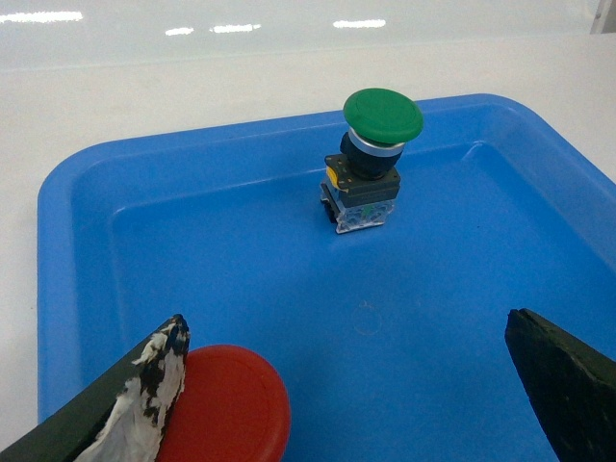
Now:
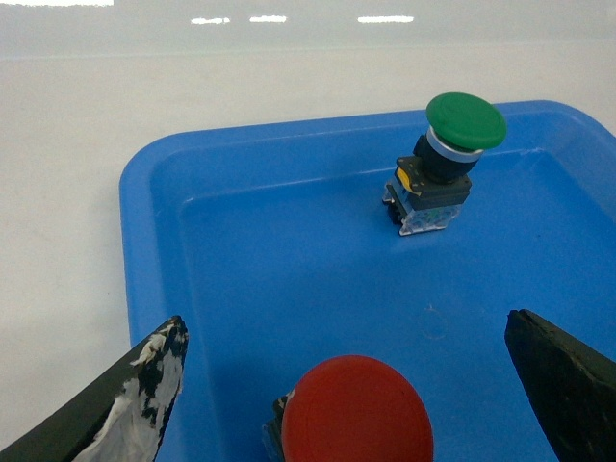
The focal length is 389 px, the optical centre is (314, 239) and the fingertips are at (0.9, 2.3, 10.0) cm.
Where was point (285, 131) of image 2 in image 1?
[218, 135]
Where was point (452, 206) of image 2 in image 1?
[385, 201]
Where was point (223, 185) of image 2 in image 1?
[156, 192]
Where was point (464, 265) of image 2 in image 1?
[401, 259]
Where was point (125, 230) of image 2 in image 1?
[41, 245]
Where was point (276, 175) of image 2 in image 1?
[212, 180]
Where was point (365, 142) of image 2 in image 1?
[301, 143]
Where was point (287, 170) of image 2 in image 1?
[222, 174]
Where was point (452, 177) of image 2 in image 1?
[379, 172]
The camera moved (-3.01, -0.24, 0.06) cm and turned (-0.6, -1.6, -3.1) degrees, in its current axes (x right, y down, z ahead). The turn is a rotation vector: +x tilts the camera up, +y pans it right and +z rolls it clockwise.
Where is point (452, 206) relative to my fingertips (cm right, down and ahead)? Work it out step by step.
Same point in image 1: (385, 201)
Lens distortion: small
Corrected for the turn = (385, 201) rotated by (0.6, 1.6, 3.1) degrees = (398, 201)
Disparity in x = 398 - 452 = -54 px
Pixels from centre = 398 - 314 = 84 px
Depth = (focal length * move right - pixels from centre * move ahead) / disparity = (389 * (-3.01) - 84 * 0.06) / (-54) = (-1170.89 - 5.04) / (-54) = -1175.93 / (-54) = 21.8 cm
Right of the camera = (x - centre x) * depth / focal length = (452 - 314) * 21.8 / 389 = 7.7 cm
Down from the camera = (y - centre y) * depth / focal length = (206 - 239) * 21.8 / 389 = -1.8 cm
Offset = (right, down, depth) - fingertips = (7.7, -1.8, 21.8) - (0.9, 2.3, 10.0) = (6.8, -4.1, 11.8) cm
Would the fingertips close on that exact spot? no
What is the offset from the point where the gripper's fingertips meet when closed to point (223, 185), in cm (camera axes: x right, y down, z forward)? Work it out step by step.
Same point in image 1: (156, 192)
Lens distortion: small
Corrected for the turn = (156, 192) rotated by (0.6, 1.6, 3.1) degrees = (171, 180)
Disparity in x = 171 - 223 = -52 px
Pixels from centre = 171 - 314 = -143 px
Depth = (focal length * move right - pixels from centre * move ahead) / disparity = (389 * (-3.01) - (-143) * 0.06) / (-52) = (-1170.89 - (-8.58)) / (-52) = -1162.31 / (-52) = 22.4 cm
Right of the camera = (x - centre x) * depth / focal length = (223 - 314) * 22.4 / 389 = -5.2 cm
Down from the camera = (y - centre y) * depth / focal length = (185 - 239) * 22.4 / 389 = -3.1 cm
Offset = (right, down, depth) - fingertips = (-5.2, -3.1, 22.4) - (0.9, 2.3, 10.0) = (-6.1, -5.4, 12.4) cm
Would the fingertips close on that exact spot? no
